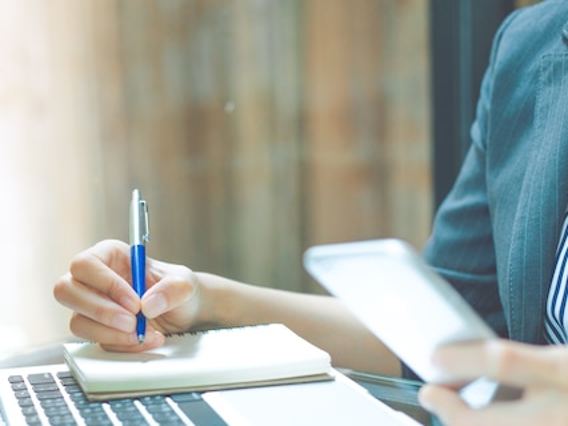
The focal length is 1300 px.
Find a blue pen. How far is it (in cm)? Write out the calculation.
Pixel: (139, 252)
Edges: (138, 189), (140, 342)
Span in the image = sqrt((140 - 138)^2 + (342 - 189)^2) = 153 px
Actual span ≈ 11.0 cm
Depth = focal length * actual span / span in the image = 1300 * 11.0 / 153 = 93.5 cm
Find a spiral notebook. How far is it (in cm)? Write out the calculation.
Pixel: (200, 364)
Edges: (72, 372), (328, 356)
Span in the image = sqrt((328 - 72)^2 + (372 - 356)^2) = 256 px
Actual span ≈ 16.1 cm
Depth = focal length * actual span / span in the image = 1300 * 16.1 / 256 = 81.8 cm
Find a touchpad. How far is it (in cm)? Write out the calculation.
Pixel: (304, 410)
Edges: (206, 397), (403, 418)
Span in the image = sqrt((403 - 206)^2 + (418 - 397)^2) = 198 px
Actual span ≈ 11.2 cm
Depth = focal length * actual span / span in the image = 1300 * 11.2 / 198 = 73.5 cm
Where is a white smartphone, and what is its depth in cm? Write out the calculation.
Pixel: (403, 305)
Edges: (312, 246), (512, 396)
Span in the image = sqrt((512 - 312)^2 + (396 - 246)^2) = 250 px
Actual span ≈ 12.3 cm
Depth = focal length * actual span / span in the image = 1300 * 12.3 / 250 = 64.0 cm
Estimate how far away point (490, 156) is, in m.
1.09
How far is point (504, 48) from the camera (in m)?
1.10
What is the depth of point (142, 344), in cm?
86.4
